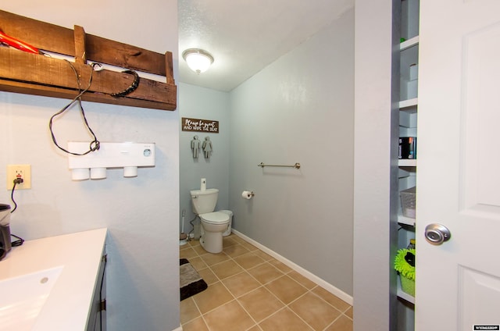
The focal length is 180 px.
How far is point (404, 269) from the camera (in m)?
0.994
